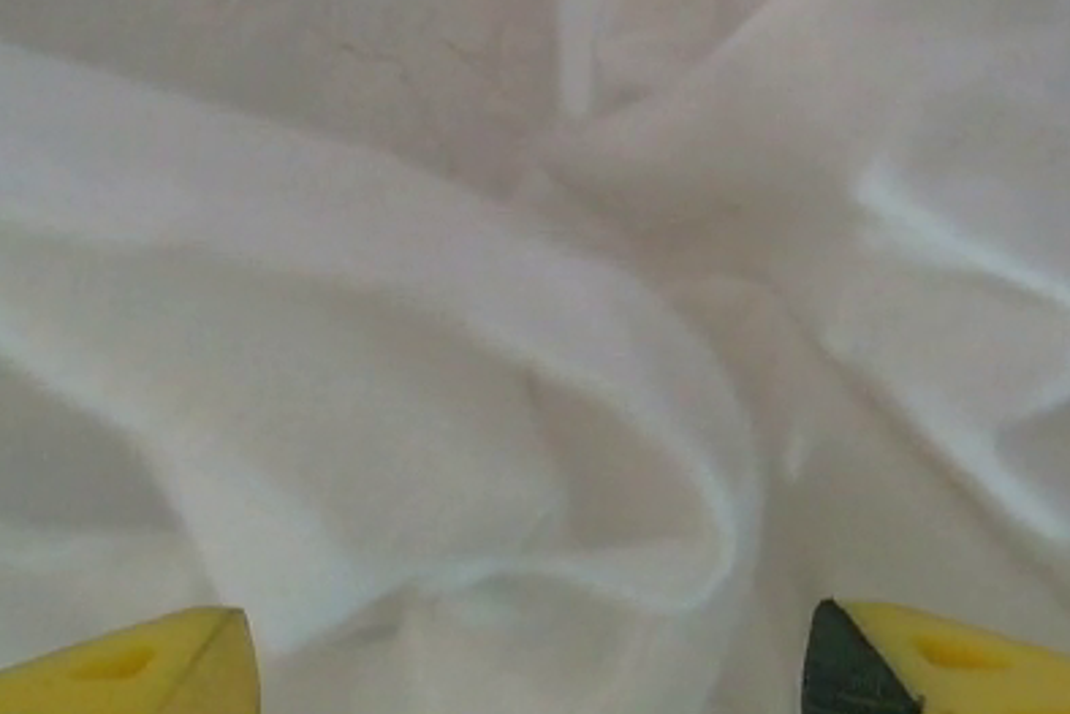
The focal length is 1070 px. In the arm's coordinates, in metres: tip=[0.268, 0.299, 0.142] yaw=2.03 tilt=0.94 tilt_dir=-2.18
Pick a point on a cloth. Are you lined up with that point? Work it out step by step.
Cloth: at (946, 229)
Where the gripper would land, going straight down: (912, 636)
Error right in the picture ~ 0.029 m
Error up in the picture ~ 0.052 m
Picture right, in the arm's axes = (cos(yaw), sin(yaw)) = (cos(2.03), sin(2.03)) = (-0.443, 0.896)
Picture up, in the arm's axes = (-sin(yaw), cos(yaw)) = (-0.896, -0.443)
Move = error right * picture right + error up * picture up = 0.029 * (-0.443, 0.896) + 0.052 * (-0.896, -0.443) = (-0.059, 0.003) m
Target = tip + move = (0.268, 0.299) + (-0.059, 0.003) = (0.209, 0.302) m
Distance to move = sqrt((-0.059)**2 + 0.003**2) = 0.059 m
Lined up (within 0.02 m)? 0.059 >= 0.02, so no
